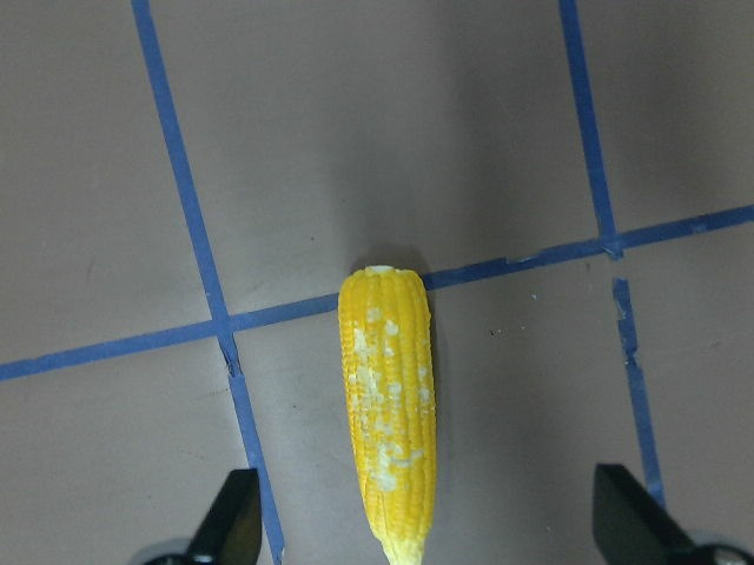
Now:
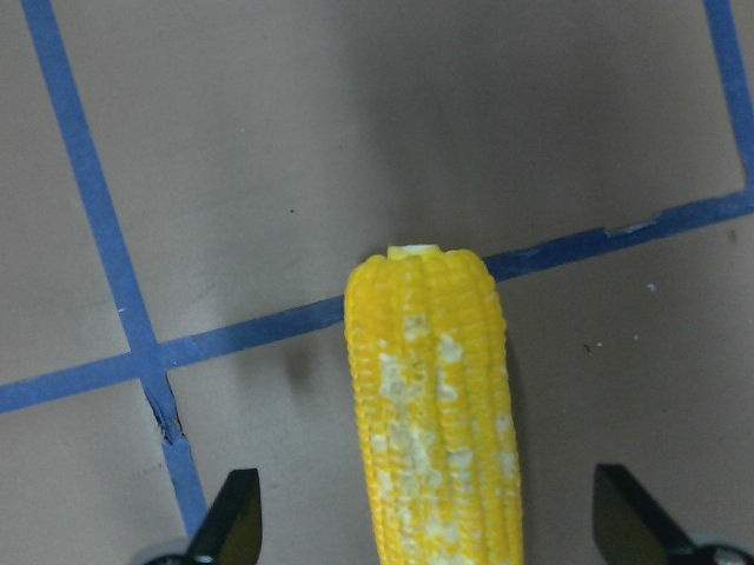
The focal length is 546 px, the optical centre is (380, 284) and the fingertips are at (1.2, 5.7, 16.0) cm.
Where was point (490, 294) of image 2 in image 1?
[418, 298]
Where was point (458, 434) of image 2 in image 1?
[394, 375]
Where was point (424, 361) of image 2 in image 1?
[377, 334]
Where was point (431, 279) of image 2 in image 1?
[383, 289]
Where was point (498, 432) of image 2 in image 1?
[419, 376]
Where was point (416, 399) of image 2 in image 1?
[371, 355]
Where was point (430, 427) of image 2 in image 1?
[378, 370]
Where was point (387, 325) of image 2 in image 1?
[358, 313]
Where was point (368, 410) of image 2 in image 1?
[347, 360]
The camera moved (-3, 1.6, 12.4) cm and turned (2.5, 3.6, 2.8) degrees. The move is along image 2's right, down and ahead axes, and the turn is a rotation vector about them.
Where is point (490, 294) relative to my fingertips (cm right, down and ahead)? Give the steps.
Match in image 1: (418, 298)
Lens distortion: small
With the camera's turn undone = (418, 298) rotated by (-2.5, -3.6, -2.8) degrees = (385, 321)
Disparity in x = 385 − 490 = -105 px
Pixels from centre = 385 − 380 = 5 px
Depth = (focal length × move right − pixels from centre × move ahead) ÷ disparity = (546 × (-3) − 5 × 12.4) ÷ (-105) = (-1638 − 62) ÷ (-105) = -1700 ÷ (-105) = 16.2 cm
Right of the camera = (x − centre x) × depth ÷ focal length = (490 − 380) × 16.2 ÷ 546 = 3.3 cm
Down from the camera = (y − centre y) × depth ÷ focal length = (294 − 284) × 16.2 ÷ 546 = 0.3 cm
From the fingertips = (right, down, depth) − fingertips = (3.3, 0.3, 16.2) − (1.2, 5.7, 16.0) = (2.1, -5.4, 0.2) cm
If I closed now, would that point be between the fingertips? no
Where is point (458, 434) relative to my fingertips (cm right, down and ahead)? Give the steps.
Match in image 1: (394, 375)
Lens distortion: small
With the camera's turn undone = (394, 375) rotated by (-2.5, -3.6, -2.8) degrees = (365, 400)
Disparity in x = 365 − 458 = -93 px
Pixels from centre = 365 − 380 = -15 px
Depth = (focal length × move right − pixels from centre × move ahead) ÷ disparity = (546 × (-3) − (-15) × 12.4) ÷ (-93) = (-1638 − (-186)) ÷ (-93) = -1452 ÷ (-93) = 15.6 cm
Right of the camera = (x − centre x) × depth ÷ focal length = (458 − 380) × 15.6 ÷ 546 = 2.2 cm
Down from the camera = (y − centre y) × depth ÷ focal length = (434 − 284) × 15.6 ÷ 546 = 4.3 cm
From the fingertips = (right, down, depth) − fingertips = (2.2, 4.3, 15.6) − (1.2, 5.7, 16.0) = (1.0, -1.4, -0.4) cm
If I closed now, would that point be between the fingertips? maybe
